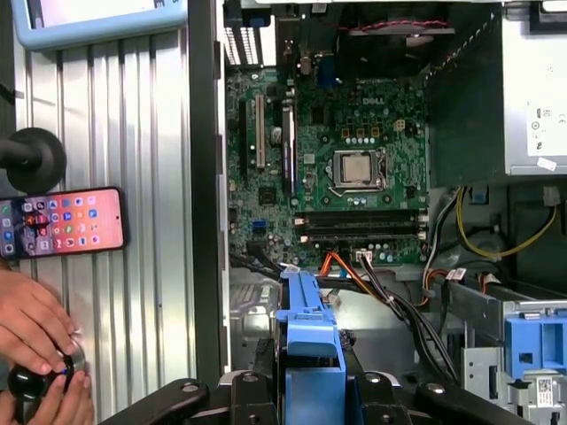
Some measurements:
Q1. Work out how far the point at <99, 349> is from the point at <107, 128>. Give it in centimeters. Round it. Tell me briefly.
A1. It comes to 28 cm.

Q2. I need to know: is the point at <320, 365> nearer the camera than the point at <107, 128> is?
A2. Yes

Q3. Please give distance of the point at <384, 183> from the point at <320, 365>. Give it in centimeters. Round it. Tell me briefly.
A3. Approximately 33 cm.

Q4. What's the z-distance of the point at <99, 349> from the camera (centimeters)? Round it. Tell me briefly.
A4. 45 cm.

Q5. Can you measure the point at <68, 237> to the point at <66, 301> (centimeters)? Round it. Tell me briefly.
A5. Roughly 9 cm.

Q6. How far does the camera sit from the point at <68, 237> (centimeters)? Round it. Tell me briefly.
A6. 43 cm.

